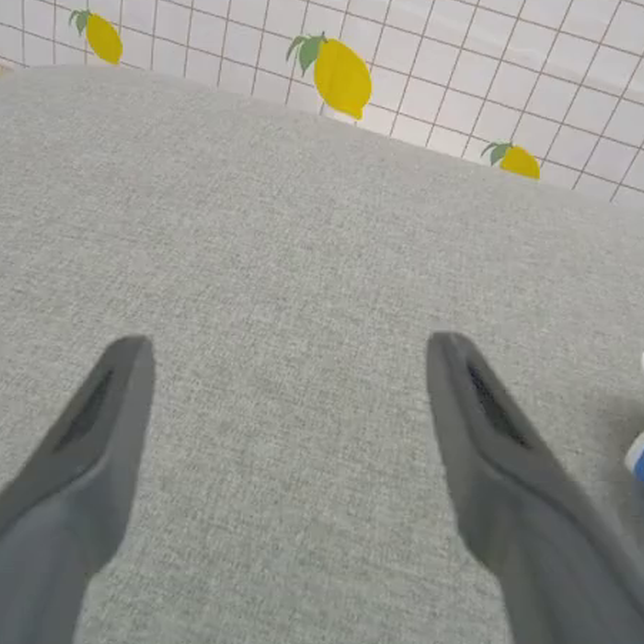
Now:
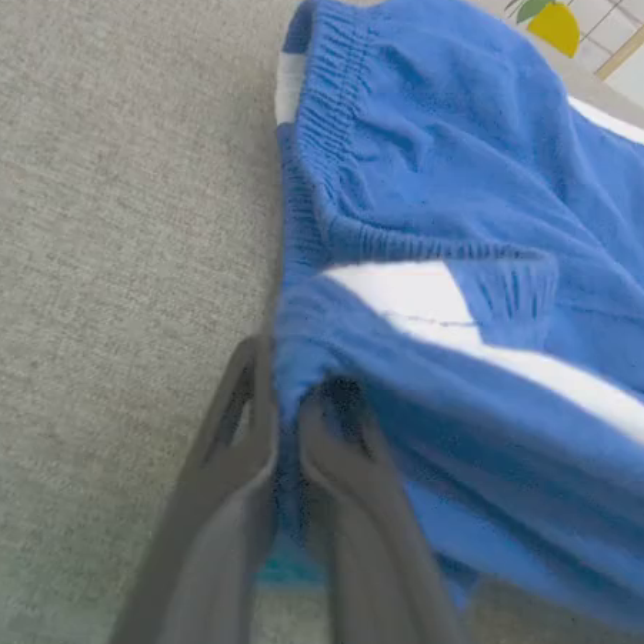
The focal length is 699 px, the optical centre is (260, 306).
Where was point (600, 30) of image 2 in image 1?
out of view
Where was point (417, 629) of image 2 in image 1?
on the gripper
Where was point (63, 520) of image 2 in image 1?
out of view
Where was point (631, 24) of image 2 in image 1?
out of view
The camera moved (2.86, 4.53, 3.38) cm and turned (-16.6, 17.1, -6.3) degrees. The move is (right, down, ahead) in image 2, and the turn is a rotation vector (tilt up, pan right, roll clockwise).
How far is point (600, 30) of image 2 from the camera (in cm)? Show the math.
Same point in image 1: out of view, so can't triangulate
Depth ≈ 88.0 cm
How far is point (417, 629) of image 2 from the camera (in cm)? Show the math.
Same point in image 1: it moves with the camera, so can't triangulate
Depth ≈ 6.1 cm
